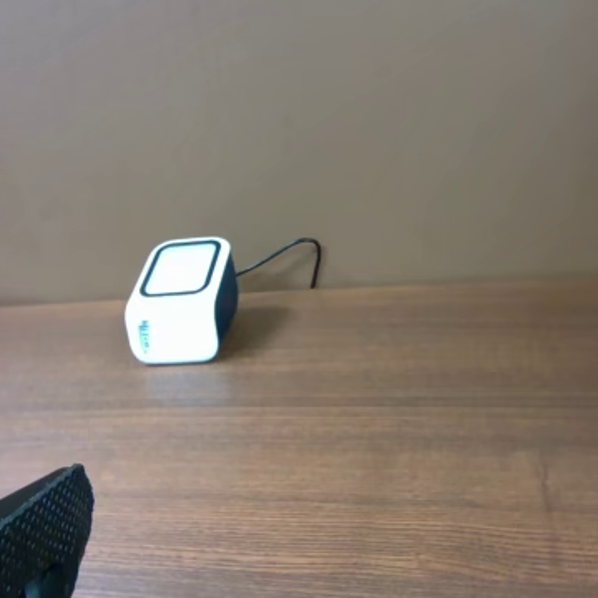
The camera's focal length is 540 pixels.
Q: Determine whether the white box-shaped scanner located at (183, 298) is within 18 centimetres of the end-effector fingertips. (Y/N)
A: N
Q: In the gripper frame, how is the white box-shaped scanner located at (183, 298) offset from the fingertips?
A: 15.8 centimetres to the left, 13.8 centimetres down, 38.3 centimetres forward
